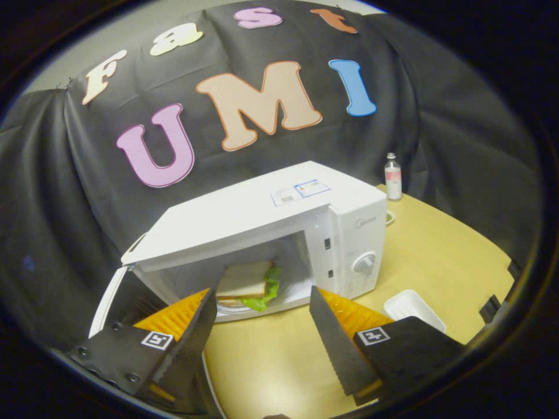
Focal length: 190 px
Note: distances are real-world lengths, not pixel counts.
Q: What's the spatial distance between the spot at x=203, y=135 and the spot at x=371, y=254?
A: About 23.3 in, straight-line.
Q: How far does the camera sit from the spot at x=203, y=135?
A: Approximately 20.8 in.
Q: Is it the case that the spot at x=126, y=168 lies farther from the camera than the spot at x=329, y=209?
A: Yep
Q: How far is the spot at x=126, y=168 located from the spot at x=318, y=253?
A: Best guess: 28.4 in.
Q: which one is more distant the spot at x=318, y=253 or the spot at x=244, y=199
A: The spot at x=244, y=199 is the more distant one.
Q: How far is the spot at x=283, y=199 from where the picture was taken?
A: I'd say 11.3 in.
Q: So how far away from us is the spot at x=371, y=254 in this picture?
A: Estimated at 10.2 in.
